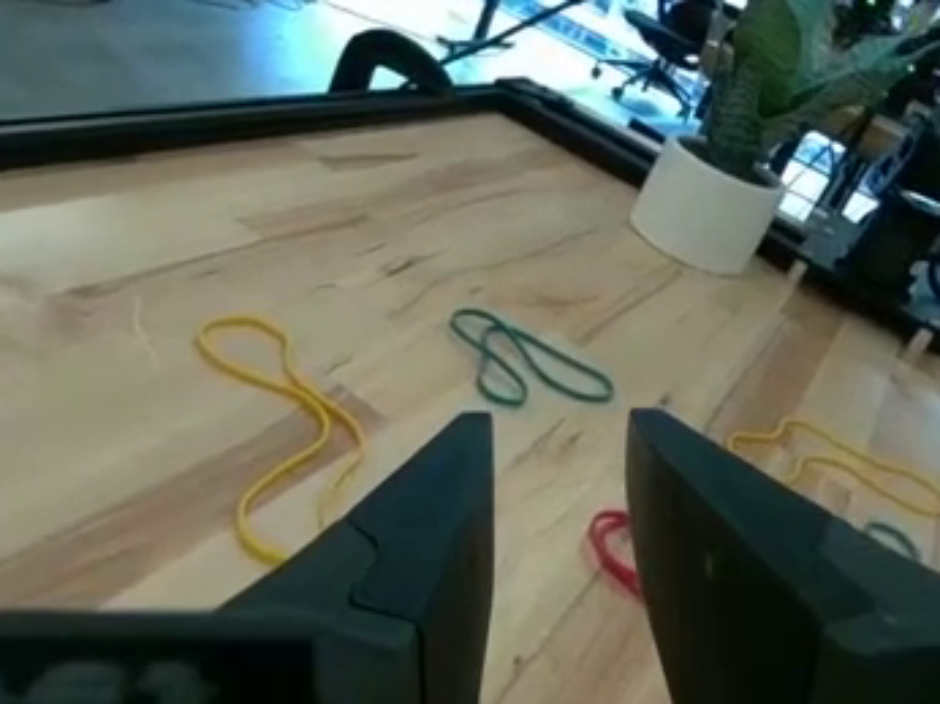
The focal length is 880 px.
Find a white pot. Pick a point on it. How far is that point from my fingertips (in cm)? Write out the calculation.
Where the fingertips would meet: pixel (571, 451), depth ~ 11.0 cm
White pot: pixel (705, 210), depth ~ 64.4 cm
Ahead = object depth - fingertip depth = 64.4 - 11.0 = 53.4 cm
Right of the fingertips ~ 14.7 cm
Down from the fingertips ~ -8.3 cm
Distance = sqrt(ahead**2 + right**2 + down**2) = sqrt(53.4**2 + 14.7**2 + (-8.3)**2) = 56.0 cm
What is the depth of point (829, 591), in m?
0.064
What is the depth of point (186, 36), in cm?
340.8
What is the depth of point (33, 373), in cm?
30.7
